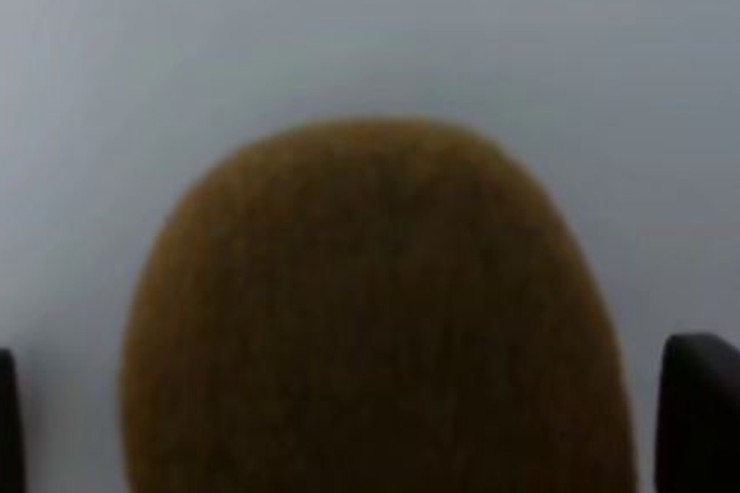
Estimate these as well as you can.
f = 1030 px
- Up or down in image to aim the jaws at the kiwi seen at 358,300: Up
